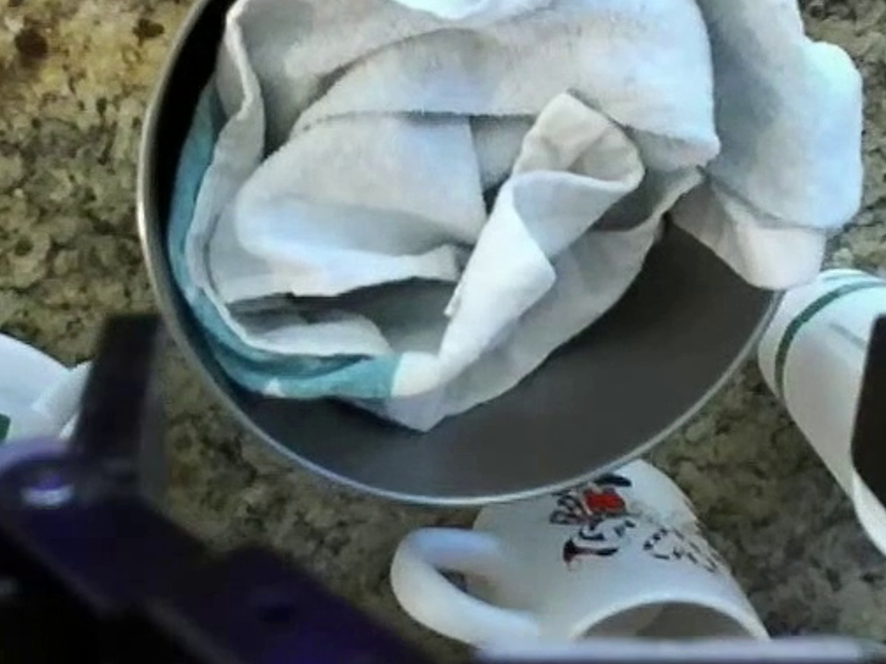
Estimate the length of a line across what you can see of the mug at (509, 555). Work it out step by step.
Physical span ≈ 12.2 cm
Edges: (392, 559), (713, 550)
Span in pixels = √((713 − 392)² + (559 − 550)²) = 321 px
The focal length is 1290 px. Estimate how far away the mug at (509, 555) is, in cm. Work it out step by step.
Depth = focal length × physical span / span in pixels = 1290 × 12.2 / 321 = 49.0 cm
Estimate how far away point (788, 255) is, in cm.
38.2
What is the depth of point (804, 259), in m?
0.382
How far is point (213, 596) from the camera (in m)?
0.093
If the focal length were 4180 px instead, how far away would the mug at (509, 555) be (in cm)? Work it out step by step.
Depth = focal length × physical span / span in pixels = 4180 × 12.2 / 321 = 158.9 cm
